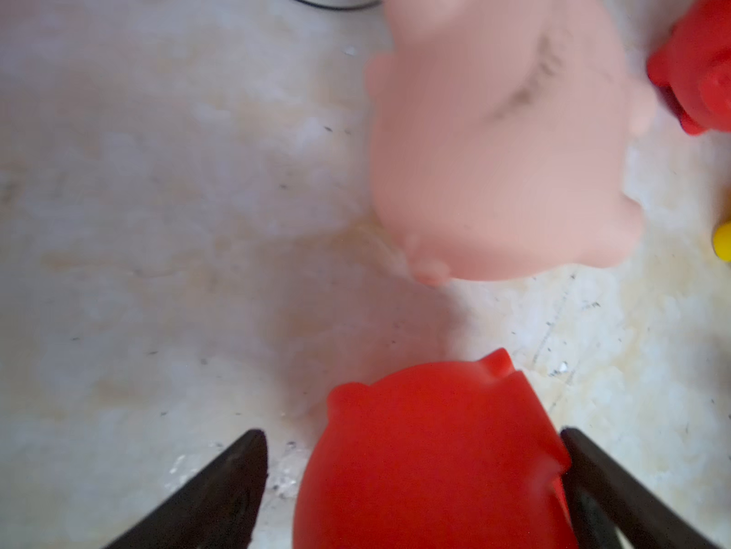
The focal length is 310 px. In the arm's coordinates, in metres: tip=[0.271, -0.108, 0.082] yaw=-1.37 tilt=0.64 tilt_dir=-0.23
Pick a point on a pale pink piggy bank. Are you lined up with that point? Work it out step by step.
Pale pink piggy bank: pixel (511, 101)
Going straight down, the gripper lands at: (410, 446)
Gap right in the picture ≈ 0.023 m
Gap up in the picture ≈ 0.095 m
Picture right, in the arm's axes = (cos(yaw), sin(yaw)) = (cos(-1.37), sin(-1.37)) = (0.199, -0.980)
Picture up, in the arm's axes = (-sin(yaw), cos(yaw)) = (0.980, 0.199)
Move = gap right × picture right + gap up × picture up = 0.023 × (0.199, -0.980) + 0.095 × (0.980, 0.199) = (0.098, -0.004) m
New position = tip + move = (0.271, -0.108) + (0.098, -0.004) = (0.369, -0.112) m
Length of the move = √(0.098² + (-0.004)²) = 0.098 m
Lined up (within 0.02 m)? 0.098 ≥ 0.02, so no
